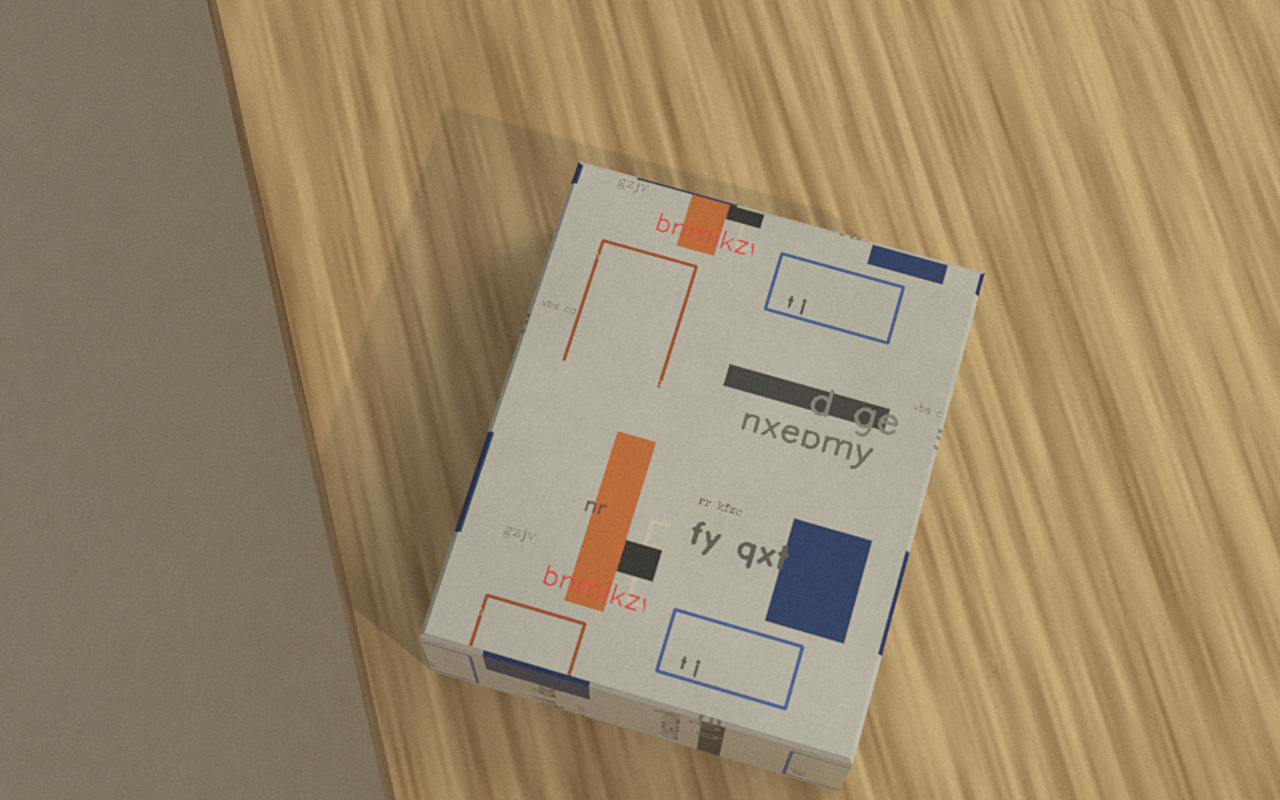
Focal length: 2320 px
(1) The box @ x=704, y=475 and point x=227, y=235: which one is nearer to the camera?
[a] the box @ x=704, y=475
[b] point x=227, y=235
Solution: [a]
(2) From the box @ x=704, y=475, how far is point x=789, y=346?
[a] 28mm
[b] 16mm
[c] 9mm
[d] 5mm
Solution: [a]
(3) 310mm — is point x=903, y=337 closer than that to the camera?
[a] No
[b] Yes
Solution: [a]
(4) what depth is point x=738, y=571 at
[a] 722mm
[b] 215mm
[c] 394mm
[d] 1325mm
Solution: [c]
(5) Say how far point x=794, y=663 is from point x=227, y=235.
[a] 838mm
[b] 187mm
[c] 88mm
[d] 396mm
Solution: [a]
